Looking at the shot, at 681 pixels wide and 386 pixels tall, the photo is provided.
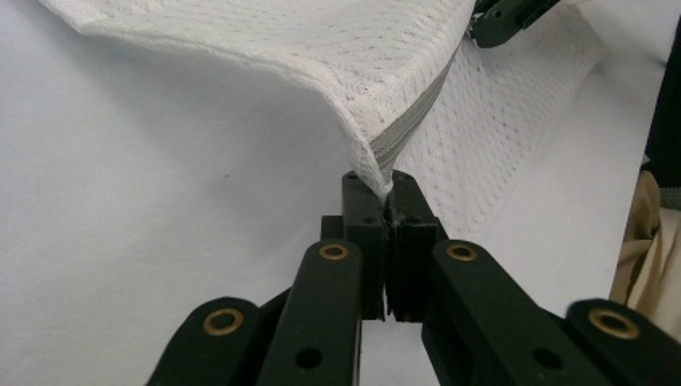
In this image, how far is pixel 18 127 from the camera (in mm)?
107

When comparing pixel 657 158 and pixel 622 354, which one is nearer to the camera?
pixel 622 354

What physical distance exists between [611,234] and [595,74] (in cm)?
12.1

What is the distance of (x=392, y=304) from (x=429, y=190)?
0.08 m

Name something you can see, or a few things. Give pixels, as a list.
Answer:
- grey zipper (410, 121)

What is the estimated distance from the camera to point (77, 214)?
0.11m

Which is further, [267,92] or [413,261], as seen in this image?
[267,92]

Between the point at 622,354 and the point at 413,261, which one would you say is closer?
the point at 622,354

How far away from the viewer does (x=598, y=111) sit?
0.769 feet

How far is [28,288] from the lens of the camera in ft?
0.32

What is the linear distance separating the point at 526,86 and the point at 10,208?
0.807 ft

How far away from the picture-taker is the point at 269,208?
0.13 m

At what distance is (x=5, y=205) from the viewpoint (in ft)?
0.33

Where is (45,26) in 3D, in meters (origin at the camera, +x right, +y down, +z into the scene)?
(-0.102, -0.057, 0.119)

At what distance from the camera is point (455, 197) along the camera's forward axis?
162mm

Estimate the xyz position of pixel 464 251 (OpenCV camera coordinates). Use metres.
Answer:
(0.027, 0.013, 0.076)

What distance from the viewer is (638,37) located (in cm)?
29.1

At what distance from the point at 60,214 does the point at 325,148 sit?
91mm
